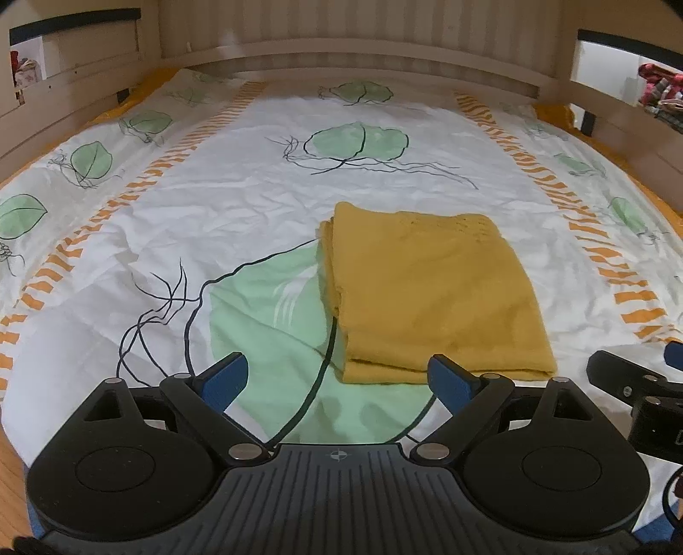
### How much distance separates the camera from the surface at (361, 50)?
around 1.070 metres

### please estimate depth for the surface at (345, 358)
around 0.231 metres

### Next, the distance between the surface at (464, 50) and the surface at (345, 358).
around 1.467 metres

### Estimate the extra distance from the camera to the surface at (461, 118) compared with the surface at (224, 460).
around 0.829 metres

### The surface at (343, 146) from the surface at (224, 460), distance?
around 0.680 metres

